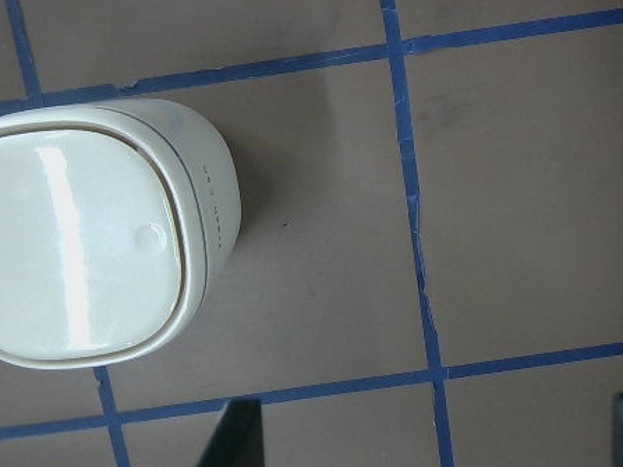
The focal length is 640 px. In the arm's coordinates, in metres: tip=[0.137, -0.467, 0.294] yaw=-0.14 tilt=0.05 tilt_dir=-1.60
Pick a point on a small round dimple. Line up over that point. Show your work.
Small round dimple: at (149, 234)
Spot straight below the gripper: (402, 207)
Offset right in the image ≈ -0.126 m
Offset up in the image ≈ 0.015 m, ignoring height (the point only appears below the landing spot because of the viewpoint)
Image right, in the arm's axes = (cos(yaw), sin(yaw)) = (cos(-0.14), sin(-0.14)) = (0.990, -0.140)
Image up, in the arm's axes = (-sin(yaw), cos(yaw)) = (0.140, 0.990)
Move = offset right · image right + offset up · image up = -0.126 · (0.990, -0.140) + 0.015 · (0.140, 0.990) = (-0.123, 0.032) m
Target = tip + move = (0.137, -0.467) + (-0.123, 0.032) = (0.014, -0.435) m
Distance to move = √((-0.123)² + 0.032²) = 0.127 m
Lined up before the move (within 0.02 m)? 0.127 ≥ 0.02, so no
